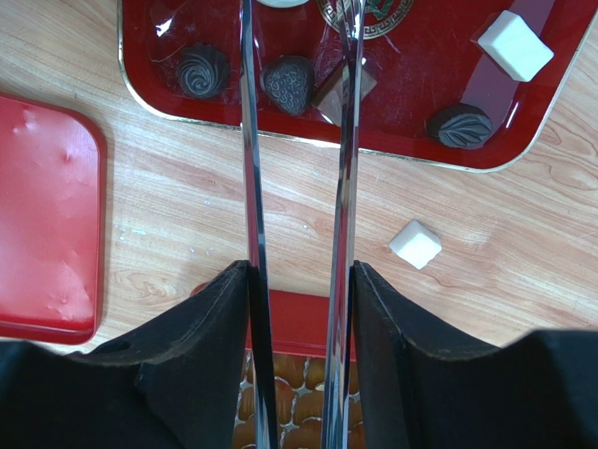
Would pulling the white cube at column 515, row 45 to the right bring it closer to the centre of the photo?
No.

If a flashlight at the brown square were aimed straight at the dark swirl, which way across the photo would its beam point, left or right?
Left.

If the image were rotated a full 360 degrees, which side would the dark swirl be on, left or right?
Left.

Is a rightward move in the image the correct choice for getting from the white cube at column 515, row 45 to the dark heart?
No.

